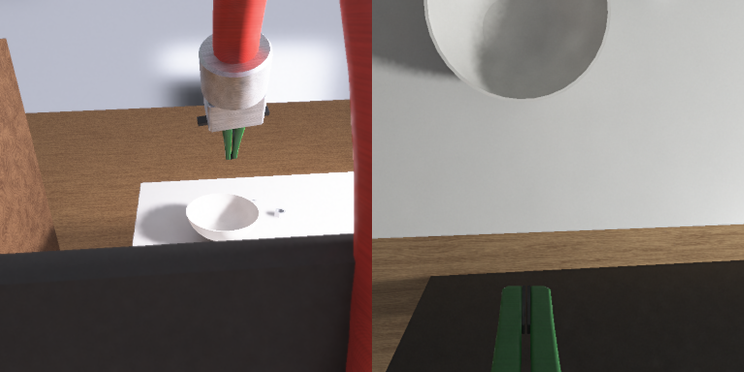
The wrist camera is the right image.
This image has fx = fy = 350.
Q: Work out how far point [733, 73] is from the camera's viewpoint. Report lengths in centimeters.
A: 42.4 cm
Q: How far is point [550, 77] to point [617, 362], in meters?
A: 0.539 m
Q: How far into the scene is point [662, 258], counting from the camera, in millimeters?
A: 1276 mm
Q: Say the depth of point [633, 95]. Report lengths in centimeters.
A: 40.1 cm
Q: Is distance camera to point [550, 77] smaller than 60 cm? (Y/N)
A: Y
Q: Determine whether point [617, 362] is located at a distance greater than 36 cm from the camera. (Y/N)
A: Y
